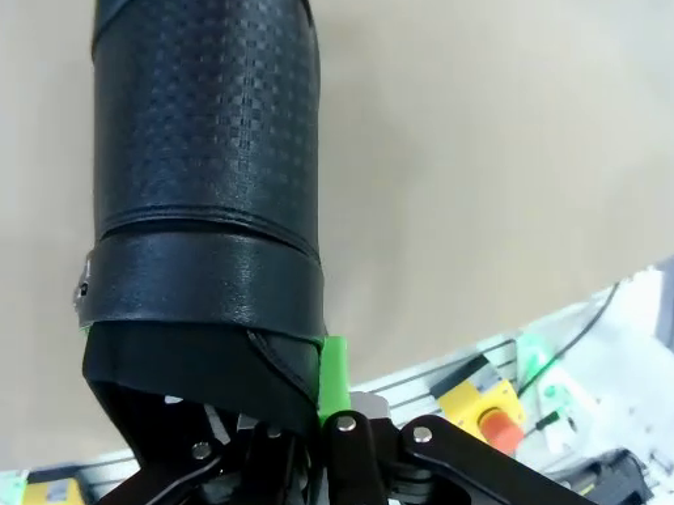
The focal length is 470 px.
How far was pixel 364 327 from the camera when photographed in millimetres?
296

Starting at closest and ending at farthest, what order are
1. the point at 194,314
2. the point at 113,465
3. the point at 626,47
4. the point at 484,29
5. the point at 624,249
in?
the point at 194,314 < the point at 484,29 < the point at 626,47 < the point at 624,249 < the point at 113,465

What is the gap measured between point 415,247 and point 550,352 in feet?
1.074

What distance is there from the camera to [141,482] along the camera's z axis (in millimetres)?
89

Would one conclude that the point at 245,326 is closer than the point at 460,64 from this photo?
Yes

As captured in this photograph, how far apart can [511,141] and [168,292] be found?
240mm

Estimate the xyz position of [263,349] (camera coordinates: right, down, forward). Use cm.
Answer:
(-1.6, 2.2, 10.4)

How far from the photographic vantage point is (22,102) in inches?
7.82

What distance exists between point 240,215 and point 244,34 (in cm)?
4.5

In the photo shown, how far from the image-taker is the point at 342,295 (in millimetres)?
283

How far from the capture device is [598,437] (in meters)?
0.466

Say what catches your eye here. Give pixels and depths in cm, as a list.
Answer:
- shoe (204, 138): 10.3 cm

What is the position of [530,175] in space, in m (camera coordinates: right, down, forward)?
(0.125, -0.048, 0.286)

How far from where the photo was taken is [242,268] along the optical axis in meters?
0.103

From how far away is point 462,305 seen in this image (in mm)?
309

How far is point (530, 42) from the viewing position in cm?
25.2

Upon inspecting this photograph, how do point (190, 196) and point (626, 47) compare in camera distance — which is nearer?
point (190, 196)

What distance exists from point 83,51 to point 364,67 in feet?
0.480
